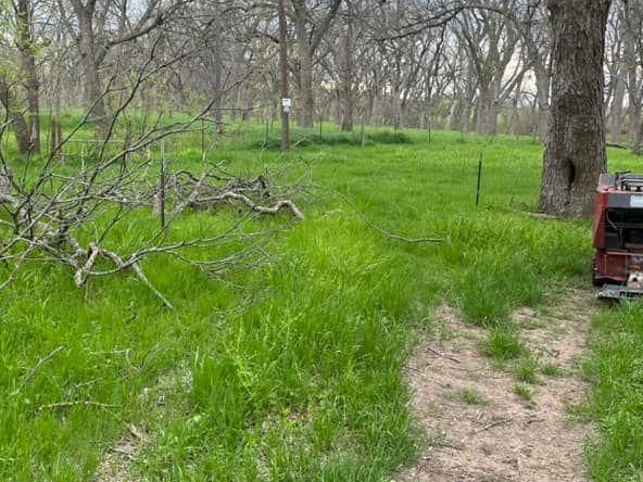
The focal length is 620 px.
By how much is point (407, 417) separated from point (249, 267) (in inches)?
92.7

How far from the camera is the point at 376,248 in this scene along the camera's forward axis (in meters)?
6.47

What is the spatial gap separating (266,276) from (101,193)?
4.71ft

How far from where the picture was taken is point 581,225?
7993 millimetres

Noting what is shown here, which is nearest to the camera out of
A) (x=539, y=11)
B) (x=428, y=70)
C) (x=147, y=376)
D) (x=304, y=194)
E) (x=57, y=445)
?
(x=57, y=445)

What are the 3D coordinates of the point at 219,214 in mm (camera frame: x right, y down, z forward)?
(-1106, -292, 6700)

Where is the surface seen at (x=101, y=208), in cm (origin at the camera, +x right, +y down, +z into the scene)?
(-195, -28, 540)

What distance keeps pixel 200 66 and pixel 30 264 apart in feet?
126

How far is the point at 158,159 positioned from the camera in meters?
10.5

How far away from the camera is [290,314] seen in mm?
4108

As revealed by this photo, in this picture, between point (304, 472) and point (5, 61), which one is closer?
point (304, 472)

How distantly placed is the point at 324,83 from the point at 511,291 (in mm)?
51158

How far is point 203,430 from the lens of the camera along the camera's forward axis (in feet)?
9.67

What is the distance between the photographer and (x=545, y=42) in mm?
35527

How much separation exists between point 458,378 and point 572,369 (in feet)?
2.60

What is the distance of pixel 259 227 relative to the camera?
693 cm

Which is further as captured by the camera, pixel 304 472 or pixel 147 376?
pixel 147 376

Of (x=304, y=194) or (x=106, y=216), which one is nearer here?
(x=106, y=216)

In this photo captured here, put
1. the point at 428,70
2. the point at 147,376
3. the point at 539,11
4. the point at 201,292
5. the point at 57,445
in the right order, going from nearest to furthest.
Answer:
the point at 57,445 → the point at 147,376 → the point at 201,292 → the point at 539,11 → the point at 428,70

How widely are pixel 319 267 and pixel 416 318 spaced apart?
3.16 feet

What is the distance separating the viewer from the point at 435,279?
230 inches

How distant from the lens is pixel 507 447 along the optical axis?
3.20 m

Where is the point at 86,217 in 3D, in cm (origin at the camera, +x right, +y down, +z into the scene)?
(-174, -17, 453)
